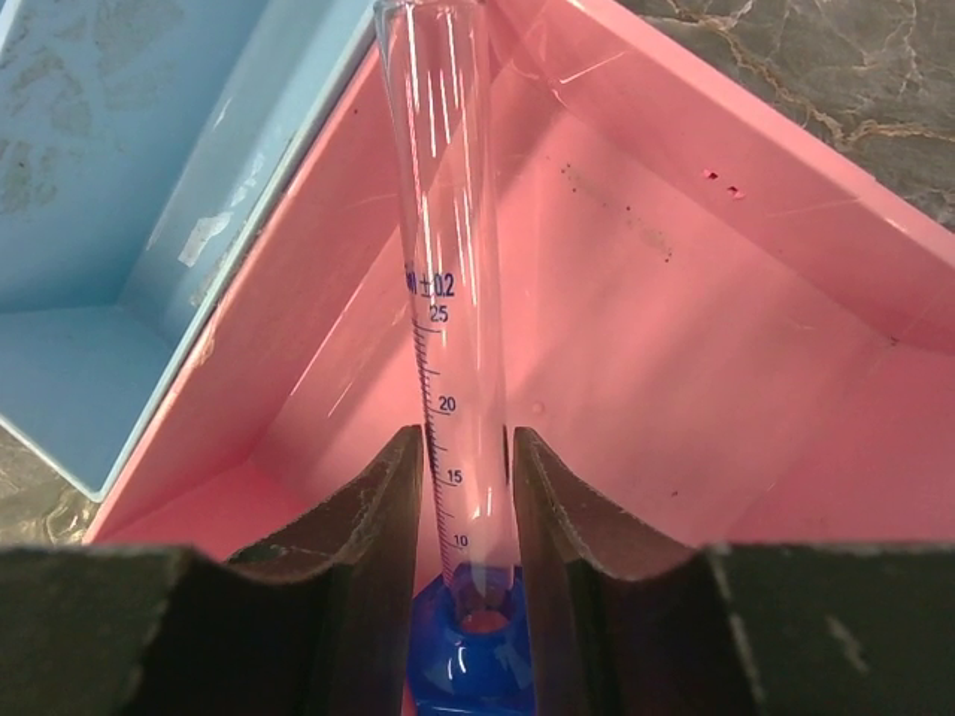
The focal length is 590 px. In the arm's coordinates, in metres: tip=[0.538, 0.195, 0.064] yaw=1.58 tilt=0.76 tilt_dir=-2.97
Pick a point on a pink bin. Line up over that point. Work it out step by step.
Pink bin: at (731, 309)
Where the gripper would land: (467, 440)
Gap right in the picture ≈ 0.073 m
Gap up in the picture ≈ 0.031 m
Picture right, in the arm's axes = (cos(yaw), sin(yaw)) = (cos(1.58), sin(1.58)) = (-0.009, 1.000)
Picture up, in the arm's axes = (-sin(yaw), cos(yaw)) = (-1.000, -0.009)
Move = gap right · picture right + gap up · picture up = 0.073 · (-0.009, 1.000) + 0.031 · (-1.000, -0.009) = (-0.032, 0.073) m
New position = tip + move = (0.538, 0.195) + (-0.032, 0.073) = (0.506, 0.268) m
Distance to move = √((-0.032)² + 0.073²) = 0.080 m
Lined up before the move (within 0.02 m)? 0.080 ≥ 0.02, so no
